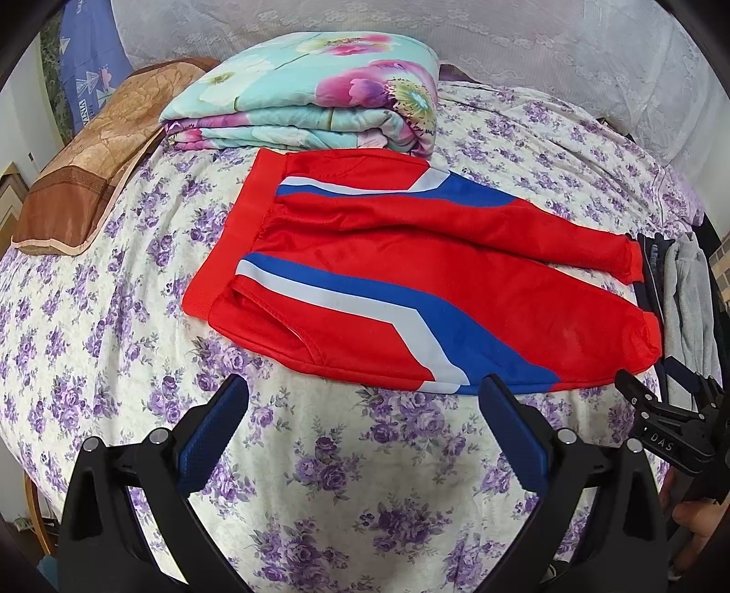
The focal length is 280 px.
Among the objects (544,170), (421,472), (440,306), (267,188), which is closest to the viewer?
(421,472)

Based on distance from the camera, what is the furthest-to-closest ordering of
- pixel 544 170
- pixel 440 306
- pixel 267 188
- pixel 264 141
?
1. pixel 544 170
2. pixel 264 141
3. pixel 267 188
4. pixel 440 306

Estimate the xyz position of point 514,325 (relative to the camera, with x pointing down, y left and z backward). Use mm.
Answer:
(28, -161, -264)

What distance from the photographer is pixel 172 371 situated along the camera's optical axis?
20.4 centimetres

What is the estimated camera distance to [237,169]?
1.073ft

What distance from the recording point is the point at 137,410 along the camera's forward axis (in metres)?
0.179

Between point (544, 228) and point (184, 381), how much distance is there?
0.443 metres

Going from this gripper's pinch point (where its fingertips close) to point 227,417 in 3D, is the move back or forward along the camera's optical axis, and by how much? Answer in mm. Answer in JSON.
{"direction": "back", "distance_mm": 42}

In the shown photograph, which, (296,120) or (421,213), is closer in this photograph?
(421,213)

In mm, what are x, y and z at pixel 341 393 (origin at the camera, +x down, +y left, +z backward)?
(75, 17, -215)

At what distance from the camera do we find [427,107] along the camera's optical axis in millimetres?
301

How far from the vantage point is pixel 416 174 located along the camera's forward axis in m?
0.327

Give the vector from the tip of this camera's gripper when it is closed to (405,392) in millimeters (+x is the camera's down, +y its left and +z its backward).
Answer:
(40, -35, -83)

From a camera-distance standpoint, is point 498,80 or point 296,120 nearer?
point 296,120

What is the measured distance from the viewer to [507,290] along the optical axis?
281 millimetres

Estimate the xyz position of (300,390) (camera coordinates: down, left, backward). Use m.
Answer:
(0.073, 0.050, -0.215)

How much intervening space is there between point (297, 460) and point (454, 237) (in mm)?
265

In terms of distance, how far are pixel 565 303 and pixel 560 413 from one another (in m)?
0.139

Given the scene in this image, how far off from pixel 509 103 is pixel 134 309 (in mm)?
790

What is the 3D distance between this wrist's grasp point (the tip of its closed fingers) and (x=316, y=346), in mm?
91

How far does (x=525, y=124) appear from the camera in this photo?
473 millimetres

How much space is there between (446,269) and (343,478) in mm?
216

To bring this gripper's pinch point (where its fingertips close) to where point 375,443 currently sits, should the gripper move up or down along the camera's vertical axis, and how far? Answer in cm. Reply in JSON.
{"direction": "down", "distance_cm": 7.5}

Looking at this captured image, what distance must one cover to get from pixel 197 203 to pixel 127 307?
0.156 metres

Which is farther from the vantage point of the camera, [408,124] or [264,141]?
[264,141]

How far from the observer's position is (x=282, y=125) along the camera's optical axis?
331mm

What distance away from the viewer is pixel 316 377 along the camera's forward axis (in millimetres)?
221
